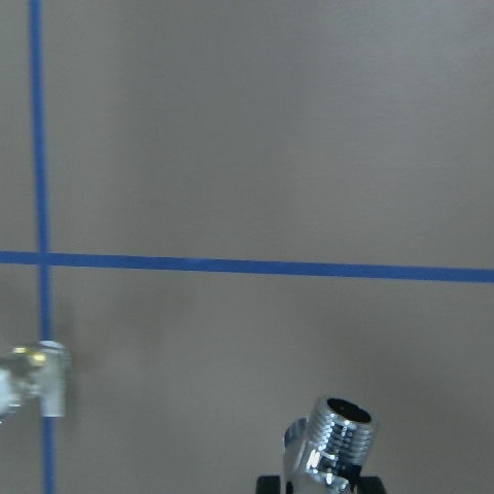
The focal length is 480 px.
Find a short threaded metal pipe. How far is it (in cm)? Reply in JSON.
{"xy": [331, 436], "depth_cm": 14.7}
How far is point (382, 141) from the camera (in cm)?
35.3
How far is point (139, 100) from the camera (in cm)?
37.1
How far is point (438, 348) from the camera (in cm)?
35.4
